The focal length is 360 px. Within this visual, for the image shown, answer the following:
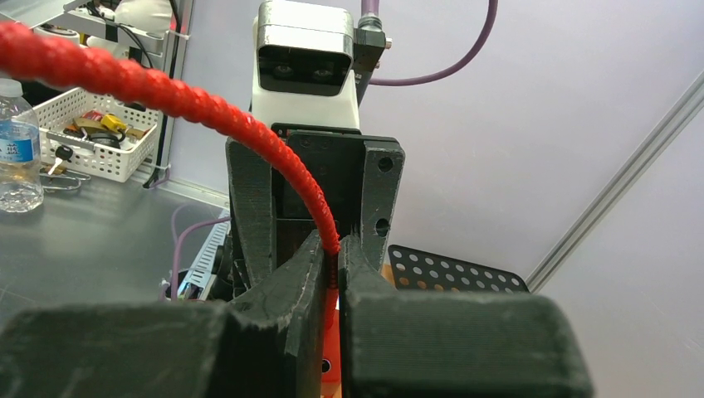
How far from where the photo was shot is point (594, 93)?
0.749 meters

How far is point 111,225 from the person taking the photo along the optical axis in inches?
26.12

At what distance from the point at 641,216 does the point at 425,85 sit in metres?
0.559

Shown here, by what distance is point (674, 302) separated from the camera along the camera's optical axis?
0.666 m

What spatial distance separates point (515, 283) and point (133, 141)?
1053 millimetres

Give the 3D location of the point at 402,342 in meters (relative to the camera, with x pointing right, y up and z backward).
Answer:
(0.005, -0.013, -0.032)

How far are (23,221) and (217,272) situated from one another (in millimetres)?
351

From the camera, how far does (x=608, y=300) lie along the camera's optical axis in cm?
78.9

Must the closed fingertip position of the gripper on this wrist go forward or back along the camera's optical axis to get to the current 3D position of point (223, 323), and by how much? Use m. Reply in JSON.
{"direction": "back", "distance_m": 0.112}

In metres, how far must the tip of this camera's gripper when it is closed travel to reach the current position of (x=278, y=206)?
0.051

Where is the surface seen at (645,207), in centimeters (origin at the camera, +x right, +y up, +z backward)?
(65.4, -2.3, -77.6)

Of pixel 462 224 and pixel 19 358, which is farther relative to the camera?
pixel 462 224

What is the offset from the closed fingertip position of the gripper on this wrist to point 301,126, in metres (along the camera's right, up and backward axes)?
(-0.018, 0.054, -0.031)

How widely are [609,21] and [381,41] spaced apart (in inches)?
29.93

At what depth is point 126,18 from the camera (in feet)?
2.211

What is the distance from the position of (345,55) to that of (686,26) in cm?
88.2

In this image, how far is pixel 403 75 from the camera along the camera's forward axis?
2.413 feet

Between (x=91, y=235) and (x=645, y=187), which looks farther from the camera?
(x=645, y=187)

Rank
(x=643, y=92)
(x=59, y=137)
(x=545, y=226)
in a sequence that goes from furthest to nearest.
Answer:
(x=545, y=226) → (x=643, y=92) → (x=59, y=137)

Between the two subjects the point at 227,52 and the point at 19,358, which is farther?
the point at 227,52

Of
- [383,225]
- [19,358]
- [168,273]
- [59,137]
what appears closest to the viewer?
[19,358]

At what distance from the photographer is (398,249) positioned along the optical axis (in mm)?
863

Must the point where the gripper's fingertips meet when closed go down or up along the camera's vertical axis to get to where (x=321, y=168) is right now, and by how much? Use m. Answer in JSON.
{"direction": "up", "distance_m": 0.033}

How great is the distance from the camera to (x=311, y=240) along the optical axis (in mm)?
129

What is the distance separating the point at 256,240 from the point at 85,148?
75.3cm

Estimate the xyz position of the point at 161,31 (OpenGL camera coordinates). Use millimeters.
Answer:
(-363, 323, -686)

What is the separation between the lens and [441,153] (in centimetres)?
82.0
